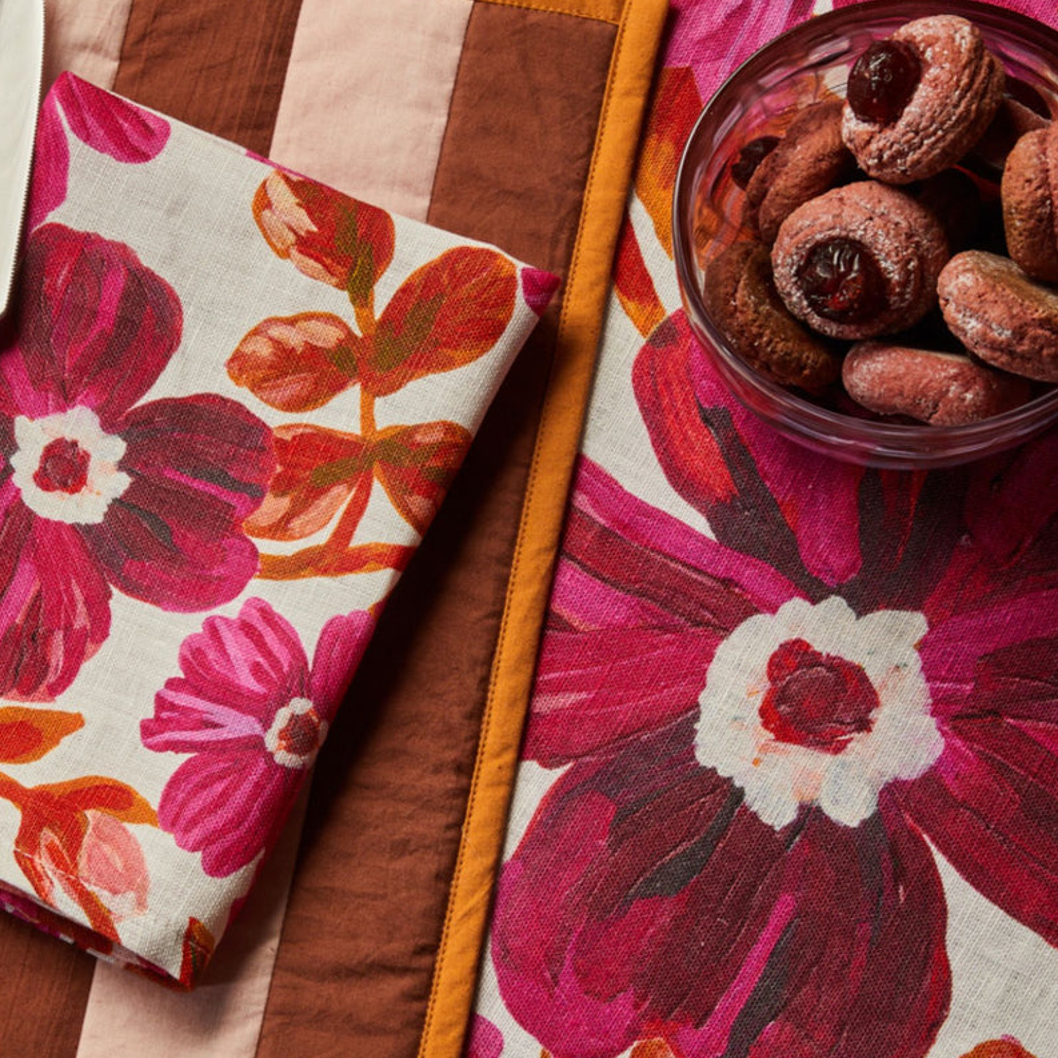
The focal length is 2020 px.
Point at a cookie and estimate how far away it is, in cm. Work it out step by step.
Location: (927, 384)
Endpoints: (843, 371), (1027, 400)
Apparent span = √((1027 - 843)² + (400 - 371)²) = 186 px
Physical span ≈ 4.9 cm
Distance from the camera = focal length × physical span / apparent span = 2020 × 4.9 / 186 = 53.2 cm
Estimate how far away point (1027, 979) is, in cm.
60.6
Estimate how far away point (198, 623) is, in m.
0.602
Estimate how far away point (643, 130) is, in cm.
63.9
